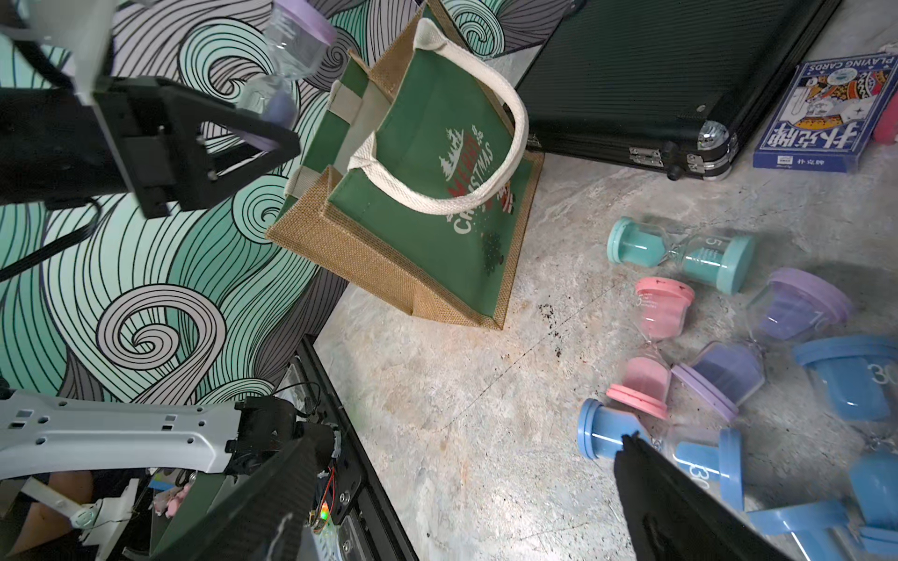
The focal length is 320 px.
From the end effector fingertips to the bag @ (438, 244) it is 24.8 centimetres.
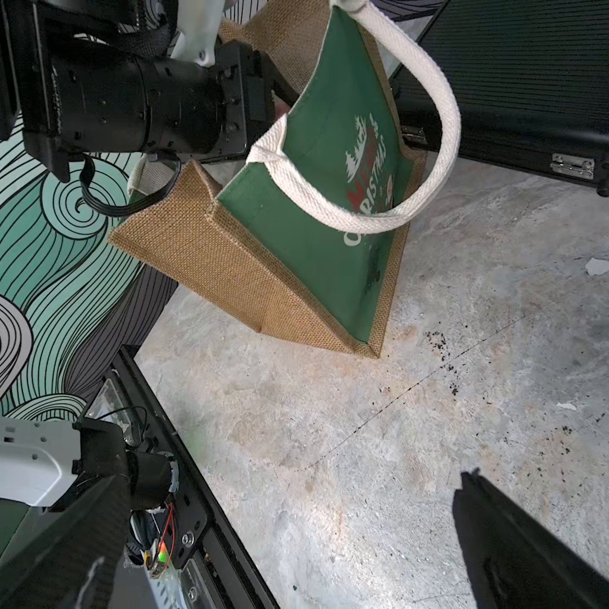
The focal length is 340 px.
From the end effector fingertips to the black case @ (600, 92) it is 37.5 centimetres.
